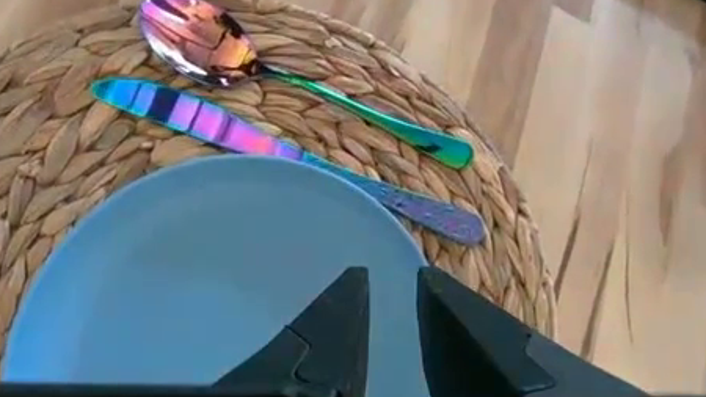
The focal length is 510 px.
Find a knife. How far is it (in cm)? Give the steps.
Location: (149, 99)
Edge pixels: (101, 80), (483, 230)
Span in the image = √((483 − 101)² + (230 − 80)²) = 410 px
Actual span ≈ 22.6 cm
Distance from the camera = focal length × actual span ÷ span in the image = 510 × 22.6 ÷ 410 = 28.1 cm
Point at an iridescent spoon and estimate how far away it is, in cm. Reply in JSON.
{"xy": [195, 35], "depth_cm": 26.8}
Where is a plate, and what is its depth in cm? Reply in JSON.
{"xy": [195, 262], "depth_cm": 25.8}
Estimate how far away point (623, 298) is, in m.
0.340
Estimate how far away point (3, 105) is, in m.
0.251
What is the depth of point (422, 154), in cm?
30.7
